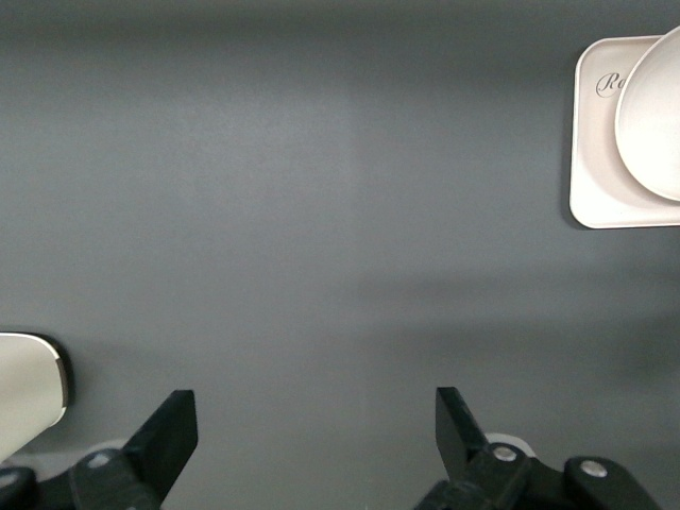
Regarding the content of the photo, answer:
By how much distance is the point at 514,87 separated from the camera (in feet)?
1.61

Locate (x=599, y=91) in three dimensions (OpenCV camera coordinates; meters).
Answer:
(0.307, -0.200, 0.488)

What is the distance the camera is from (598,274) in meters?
0.52

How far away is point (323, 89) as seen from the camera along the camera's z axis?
1.625ft

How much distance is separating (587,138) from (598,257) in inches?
5.88

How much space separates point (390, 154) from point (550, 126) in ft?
0.65

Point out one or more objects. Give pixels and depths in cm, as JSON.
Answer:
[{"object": "tray", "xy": [594, 160], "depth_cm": 50.0}, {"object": "plate", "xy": [655, 116], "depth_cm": 49.0}]

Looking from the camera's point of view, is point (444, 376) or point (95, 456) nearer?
point (95, 456)

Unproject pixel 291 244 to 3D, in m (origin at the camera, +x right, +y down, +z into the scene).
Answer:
(-0.066, -0.019, 0.525)

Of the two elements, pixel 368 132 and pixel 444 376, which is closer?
pixel 368 132

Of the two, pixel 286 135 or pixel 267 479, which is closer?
pixel 286 135

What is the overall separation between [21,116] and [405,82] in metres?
0.47

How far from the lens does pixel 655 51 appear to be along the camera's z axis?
1.537 feet

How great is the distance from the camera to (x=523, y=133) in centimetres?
49.8

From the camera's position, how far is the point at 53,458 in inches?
22.84

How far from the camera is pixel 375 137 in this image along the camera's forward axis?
503 millimetres

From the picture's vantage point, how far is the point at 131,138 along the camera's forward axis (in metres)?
0.51

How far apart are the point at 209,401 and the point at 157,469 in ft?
1.57
